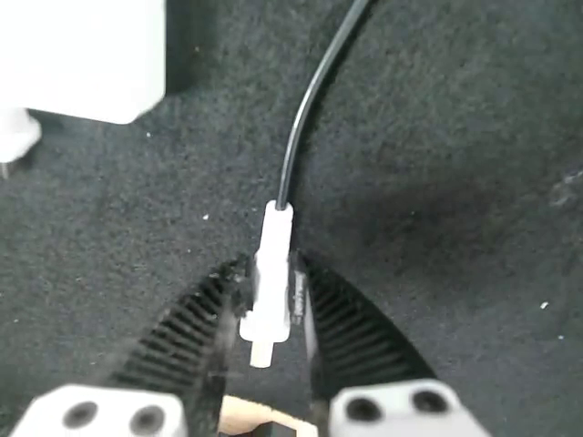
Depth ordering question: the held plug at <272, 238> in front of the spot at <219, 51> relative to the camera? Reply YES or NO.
NO.

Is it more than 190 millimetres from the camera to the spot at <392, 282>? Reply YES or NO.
NO.

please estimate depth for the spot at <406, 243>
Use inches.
Approx. 4.7 inches.

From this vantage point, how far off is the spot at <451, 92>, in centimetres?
Approx. 9.6 centimetres.

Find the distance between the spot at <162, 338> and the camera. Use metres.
Approx. 0.093 metres.

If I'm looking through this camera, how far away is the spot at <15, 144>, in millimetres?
Approx. 98 millimetres.

